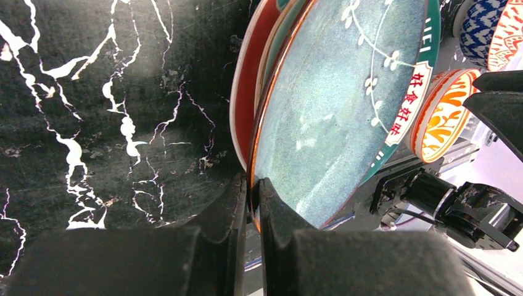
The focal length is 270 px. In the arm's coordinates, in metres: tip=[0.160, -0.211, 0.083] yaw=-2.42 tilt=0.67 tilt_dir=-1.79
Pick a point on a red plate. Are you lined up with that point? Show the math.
Red plate: at (242, 105)
Where the gripper would land if lowered straight down: (201, 134)
Offset right in the picture ≈ 0.013 m
Offset up in the picture ≈ 0.033 m
Picture right, in the arm's axes = (cos(yaw), sin(yaw)) = (cos(-2.42), sin(-2.42)) = (-0.751, -0.661)
Picture up, in the arm's axes = (-sin(yaw), cos(yaw)) = (0.661, -0.751)
Move = offset right × picture right + offset up × picture up = 0.013 × (-0.751, -0.661) + 0.033 × (0.661, -0.751) = (0.012, -0.033) m
New position = tip + move = (0.160, -0.211) + (0.012, -0.033) = (0.172, -0.244) m
Distance to move = √(0.012² + (-0.033)²) = 0.035 m
Lined up (within 0.02 m)? 0.035 ≥ 0.02, so no
